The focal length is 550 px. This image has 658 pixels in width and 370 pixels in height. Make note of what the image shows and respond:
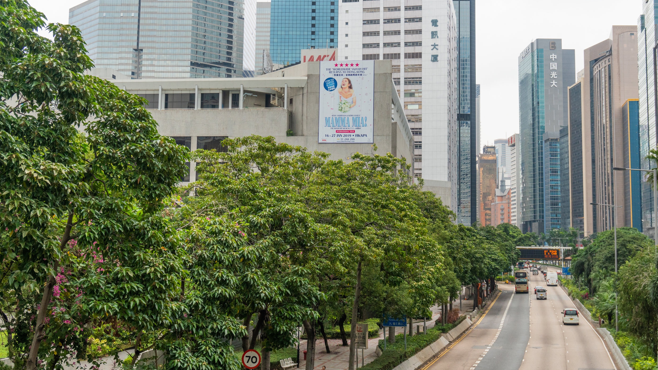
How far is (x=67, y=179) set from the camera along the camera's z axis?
9.64 metres

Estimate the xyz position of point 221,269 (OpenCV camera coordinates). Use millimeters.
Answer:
(-2468, 1938, 12626)

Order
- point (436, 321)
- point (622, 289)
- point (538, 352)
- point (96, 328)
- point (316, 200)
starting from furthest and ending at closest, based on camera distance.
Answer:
point (436, 321) → point (538, 352) → point (622, 289) → point (316, 200) → point (96, 328)

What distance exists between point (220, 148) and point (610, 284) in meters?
39.5

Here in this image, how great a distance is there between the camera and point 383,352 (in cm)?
3138

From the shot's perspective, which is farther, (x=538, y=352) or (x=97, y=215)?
(x=538, y=352)

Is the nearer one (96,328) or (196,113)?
(96,328)

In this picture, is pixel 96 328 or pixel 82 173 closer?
pixel 82 173

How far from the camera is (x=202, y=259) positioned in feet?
41.7

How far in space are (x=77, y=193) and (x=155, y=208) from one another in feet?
5.14

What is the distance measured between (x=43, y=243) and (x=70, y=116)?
2.73 metres

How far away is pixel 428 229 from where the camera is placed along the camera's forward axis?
36.5 metres

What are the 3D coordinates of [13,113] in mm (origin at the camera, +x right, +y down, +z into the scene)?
(-6633, -1508, 11566)

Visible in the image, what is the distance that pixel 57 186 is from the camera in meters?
9.42

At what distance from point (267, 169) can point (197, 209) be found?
7877mm

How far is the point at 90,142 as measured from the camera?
10.9m

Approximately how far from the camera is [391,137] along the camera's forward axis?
2324 inches

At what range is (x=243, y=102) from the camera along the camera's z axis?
61.3 metres

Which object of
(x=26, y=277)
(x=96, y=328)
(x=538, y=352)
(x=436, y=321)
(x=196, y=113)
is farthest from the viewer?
(x=196, y=113)

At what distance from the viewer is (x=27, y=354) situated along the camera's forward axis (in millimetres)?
13320

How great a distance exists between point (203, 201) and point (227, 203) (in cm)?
145

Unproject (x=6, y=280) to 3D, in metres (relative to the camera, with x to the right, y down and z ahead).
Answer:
(-5.79, 1.71, 9.91)

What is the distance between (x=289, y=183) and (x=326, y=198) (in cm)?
310
